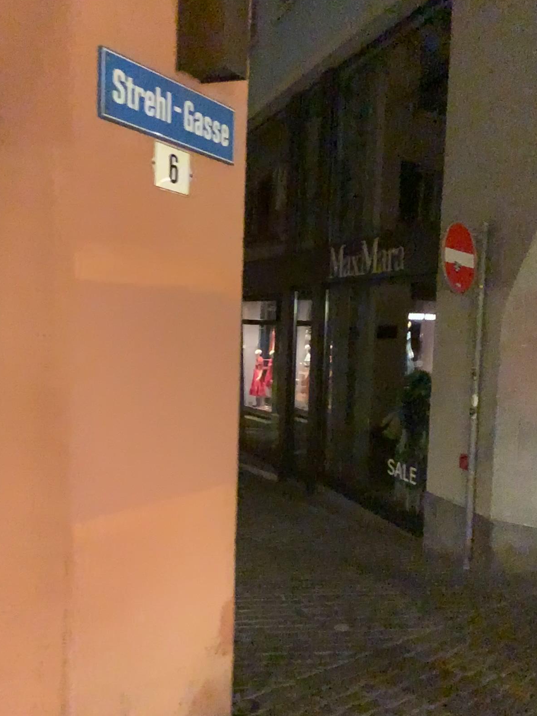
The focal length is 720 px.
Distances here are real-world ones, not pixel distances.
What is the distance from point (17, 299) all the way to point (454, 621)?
3.38 meters

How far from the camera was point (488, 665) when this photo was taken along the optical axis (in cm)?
382

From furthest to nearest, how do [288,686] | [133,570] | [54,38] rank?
[288,686]
[133,570]
[54,38]

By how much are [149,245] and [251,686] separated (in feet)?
7.23

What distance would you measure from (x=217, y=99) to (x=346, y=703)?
269 centimetres

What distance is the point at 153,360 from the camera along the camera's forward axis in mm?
2555

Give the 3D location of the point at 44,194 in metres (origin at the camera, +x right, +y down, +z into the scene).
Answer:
(-0.67, -0.49, 2.17)

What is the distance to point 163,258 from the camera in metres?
2.56

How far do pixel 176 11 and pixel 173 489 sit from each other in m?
1.68

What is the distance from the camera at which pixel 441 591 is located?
16.1 ft

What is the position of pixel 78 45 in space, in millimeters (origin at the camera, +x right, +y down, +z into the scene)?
(-564, -928, 2164)

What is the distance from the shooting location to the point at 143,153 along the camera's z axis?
7.89 feet

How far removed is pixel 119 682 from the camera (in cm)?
246

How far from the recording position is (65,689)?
2.29 meters

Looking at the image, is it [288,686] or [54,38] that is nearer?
[54,38]

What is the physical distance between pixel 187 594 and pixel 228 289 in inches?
48.4

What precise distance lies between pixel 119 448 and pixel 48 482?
287 mm

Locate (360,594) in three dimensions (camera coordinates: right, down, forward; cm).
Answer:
(61, 157, 477)

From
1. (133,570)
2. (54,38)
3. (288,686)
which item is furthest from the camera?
(288,686)

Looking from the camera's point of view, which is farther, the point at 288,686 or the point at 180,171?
the point at 288,686

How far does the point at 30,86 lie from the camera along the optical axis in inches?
85.8

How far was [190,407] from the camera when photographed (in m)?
2.77
